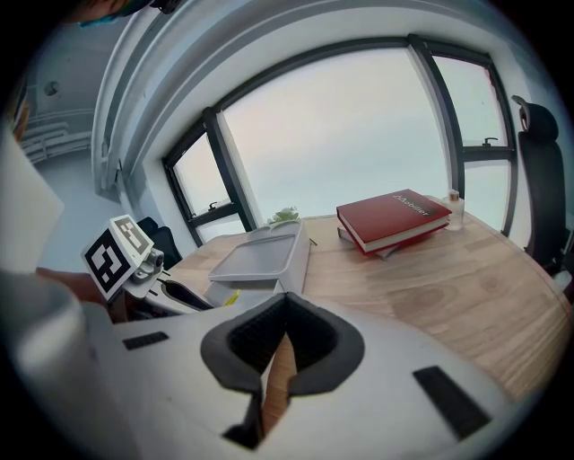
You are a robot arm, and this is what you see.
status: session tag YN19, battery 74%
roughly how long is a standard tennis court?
a standard tennis court is about 23.8 metres long, or 78 feet.
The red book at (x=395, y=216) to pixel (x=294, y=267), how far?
24.3 centimeters
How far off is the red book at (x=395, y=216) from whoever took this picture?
25.1 centimeters
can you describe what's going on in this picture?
it's a fisheye view over a gripper facing a wooden table by some big windows. a thick book and a grey plastic container sit on the table, and another device with black and white square markers is off to the left. there's a dark high-backed chair on the right.
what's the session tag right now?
the session tag is YN19.
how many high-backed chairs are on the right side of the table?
just one
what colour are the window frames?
black
